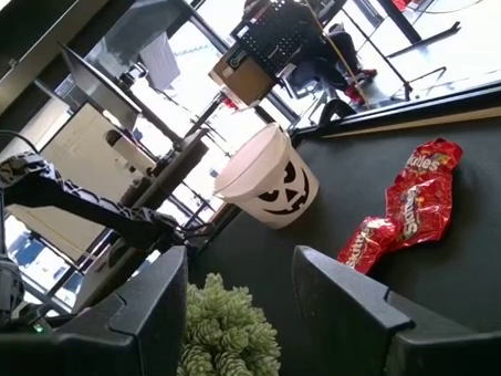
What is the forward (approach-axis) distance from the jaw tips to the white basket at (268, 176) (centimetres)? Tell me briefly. Close to 40 cm.
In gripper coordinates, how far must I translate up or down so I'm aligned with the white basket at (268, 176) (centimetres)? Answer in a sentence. It's 9 cm down in the gripper's frame.
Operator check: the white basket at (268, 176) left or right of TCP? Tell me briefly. Going by the photo, right.
